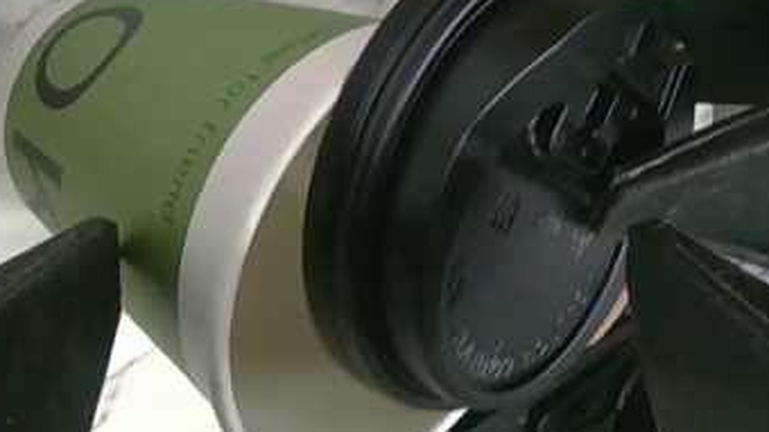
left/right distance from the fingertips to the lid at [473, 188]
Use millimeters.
16 mm right, roughly.
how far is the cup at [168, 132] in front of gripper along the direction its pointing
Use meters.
Approx. 0.012 m.
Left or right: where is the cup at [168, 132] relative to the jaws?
Left for the cup at [168, 132].
